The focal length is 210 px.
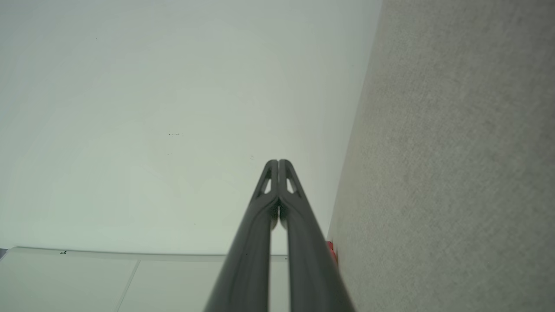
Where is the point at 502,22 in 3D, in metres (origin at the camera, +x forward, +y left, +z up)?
(0.114, -0.133, 0.078)

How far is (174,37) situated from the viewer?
503 millimetres

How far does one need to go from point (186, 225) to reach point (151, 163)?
0.974 feet

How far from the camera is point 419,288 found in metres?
0.184

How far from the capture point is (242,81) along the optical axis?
56.5cm

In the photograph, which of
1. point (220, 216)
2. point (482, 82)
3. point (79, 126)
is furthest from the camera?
point (220, 216)

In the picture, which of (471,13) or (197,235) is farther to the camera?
(197,235)

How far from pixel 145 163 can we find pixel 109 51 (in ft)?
1.091

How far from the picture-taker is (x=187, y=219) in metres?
0.814

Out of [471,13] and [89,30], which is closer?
[471,13]

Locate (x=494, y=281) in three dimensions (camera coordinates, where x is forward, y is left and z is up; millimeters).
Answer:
(120, -133, -78)

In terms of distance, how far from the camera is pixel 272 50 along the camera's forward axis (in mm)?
524

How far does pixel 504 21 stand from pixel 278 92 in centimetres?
49.6

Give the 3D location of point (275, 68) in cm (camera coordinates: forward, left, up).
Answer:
(54.8, 0.2, 22.4)

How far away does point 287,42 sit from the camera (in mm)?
514

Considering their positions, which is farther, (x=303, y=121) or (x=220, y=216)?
(x=220, y=216)

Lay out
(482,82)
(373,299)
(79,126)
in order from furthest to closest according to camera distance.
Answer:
1. (79,126)
2. (373,299)
3. (482,82)

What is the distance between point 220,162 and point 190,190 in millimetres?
164

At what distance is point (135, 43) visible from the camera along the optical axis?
507mm

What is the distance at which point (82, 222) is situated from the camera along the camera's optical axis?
812 millimetres

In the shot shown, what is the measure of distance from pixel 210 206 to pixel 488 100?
0.785m

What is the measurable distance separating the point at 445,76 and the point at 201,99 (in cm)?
55.8

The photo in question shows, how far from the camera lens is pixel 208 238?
0.863 meters
